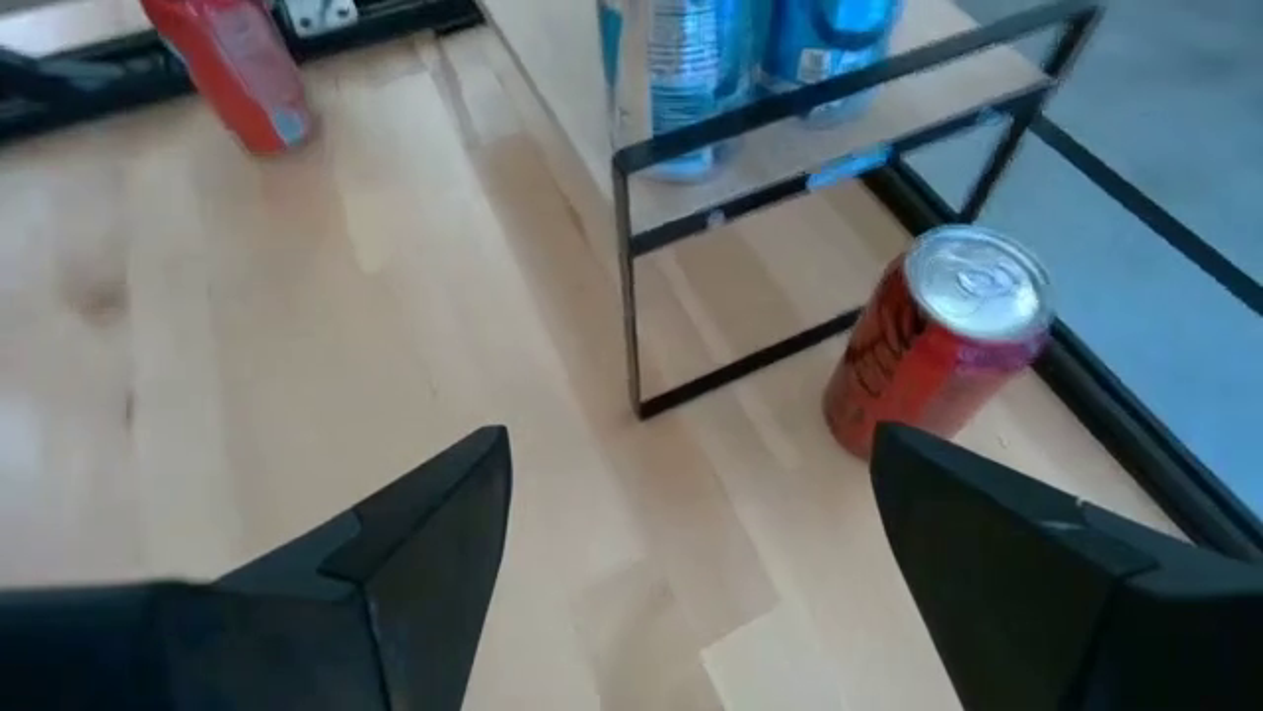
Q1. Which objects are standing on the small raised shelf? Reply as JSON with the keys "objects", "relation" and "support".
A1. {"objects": "blue cans", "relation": "on", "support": "small raised shelf"}

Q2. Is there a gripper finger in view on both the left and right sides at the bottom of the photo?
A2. Yes, on both sides.

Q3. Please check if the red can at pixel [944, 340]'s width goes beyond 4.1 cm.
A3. Yes

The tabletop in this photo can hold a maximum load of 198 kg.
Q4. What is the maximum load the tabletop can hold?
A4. The tabletop can hold a maximum load of 198 kg.

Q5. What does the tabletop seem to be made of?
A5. The tabletop seems to be made of wood.

